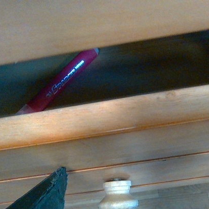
Please report the distance between the fingertips and the pink marker at column 60, row 82. In centimetres, please. A rough figure will do. Just the number.
15
